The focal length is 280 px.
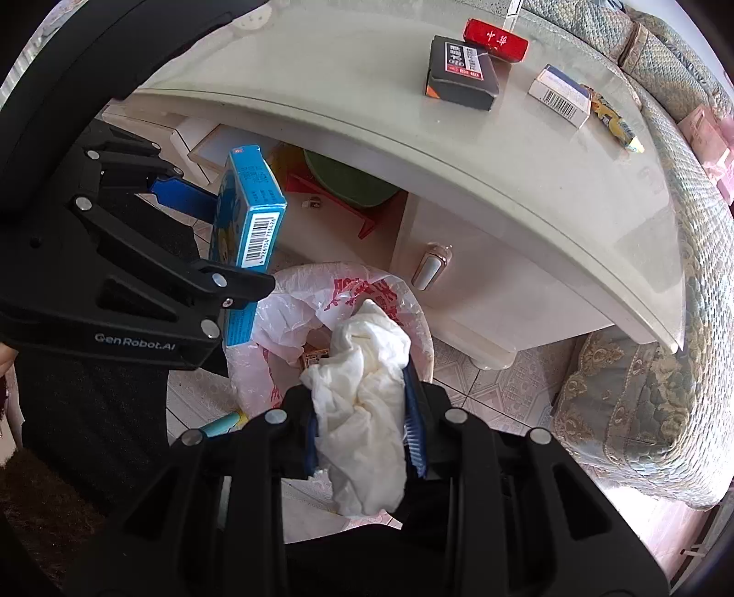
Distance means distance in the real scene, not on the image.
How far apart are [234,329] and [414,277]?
0.266 m

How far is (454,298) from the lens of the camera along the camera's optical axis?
15.35 inches

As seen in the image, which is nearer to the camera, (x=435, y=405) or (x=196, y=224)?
(x=435, y=405)

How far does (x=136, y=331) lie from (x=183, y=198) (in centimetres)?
10.7

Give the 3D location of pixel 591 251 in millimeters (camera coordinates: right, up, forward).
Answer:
(142, 27, 136)

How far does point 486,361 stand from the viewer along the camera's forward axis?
48.8 centimetres

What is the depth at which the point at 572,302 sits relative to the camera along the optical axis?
0.781 ft

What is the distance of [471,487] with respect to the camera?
4.7cm

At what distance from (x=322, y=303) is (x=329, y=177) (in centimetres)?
24.8

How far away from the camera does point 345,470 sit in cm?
7.2

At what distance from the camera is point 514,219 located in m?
0.148

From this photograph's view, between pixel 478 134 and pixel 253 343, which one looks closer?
pixel 478 134

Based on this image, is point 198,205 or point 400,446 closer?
point 400,446

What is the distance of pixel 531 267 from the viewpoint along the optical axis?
0.236 metres

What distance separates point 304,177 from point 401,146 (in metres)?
0.337

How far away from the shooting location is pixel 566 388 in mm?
424

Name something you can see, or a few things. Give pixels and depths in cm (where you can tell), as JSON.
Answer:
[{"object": "red pack", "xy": [496, 39]}, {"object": "drawer handle", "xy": [431, 266], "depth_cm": 32.5}, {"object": "crumpled white tissue", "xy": [362, 394], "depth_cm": 8.9}, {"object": "patterned sofa", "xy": [642, 413]}, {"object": "yellow wrapper", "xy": [616, 123]}, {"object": "pale glass-topped table", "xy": [458, 152]}]

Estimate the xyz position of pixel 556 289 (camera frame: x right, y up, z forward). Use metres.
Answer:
(0.190, 0.006, 0.240)
